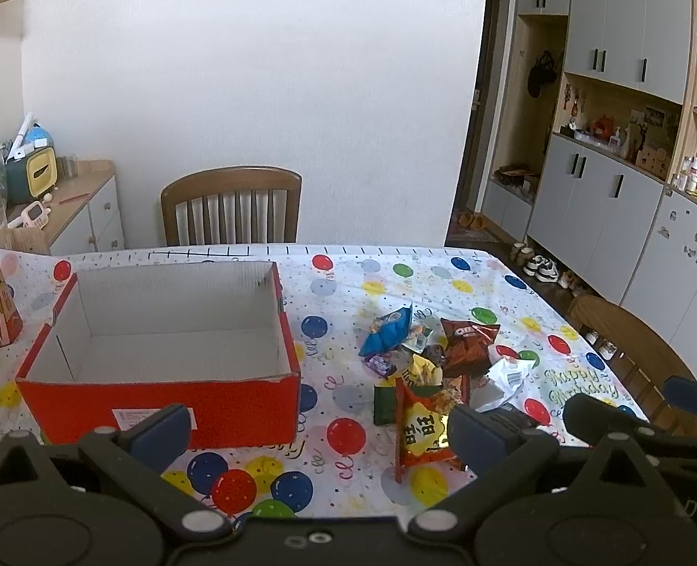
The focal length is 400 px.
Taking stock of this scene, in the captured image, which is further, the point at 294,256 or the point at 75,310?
the point at 294,256

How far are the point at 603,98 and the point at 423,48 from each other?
183.2cm

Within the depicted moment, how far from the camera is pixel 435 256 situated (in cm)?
82.5

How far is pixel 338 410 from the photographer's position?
1.439ft

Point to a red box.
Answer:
(159,395)

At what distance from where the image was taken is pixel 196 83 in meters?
1.092

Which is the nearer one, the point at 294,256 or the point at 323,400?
the point at 323,400

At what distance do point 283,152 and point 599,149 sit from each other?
1972 mm

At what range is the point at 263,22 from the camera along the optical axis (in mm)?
1045

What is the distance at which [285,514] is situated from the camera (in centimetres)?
31.6

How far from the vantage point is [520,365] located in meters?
0.476

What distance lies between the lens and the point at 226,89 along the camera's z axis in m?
1.131

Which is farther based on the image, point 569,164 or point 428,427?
point 569,164

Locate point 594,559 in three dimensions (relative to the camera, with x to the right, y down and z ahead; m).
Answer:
(0.040, 0.041, 0.041)

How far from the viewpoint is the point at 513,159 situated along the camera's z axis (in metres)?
3.073

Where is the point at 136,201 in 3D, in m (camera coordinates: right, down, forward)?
(-0.732, -0.298, 1.226)

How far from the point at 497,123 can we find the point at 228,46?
246.0cm
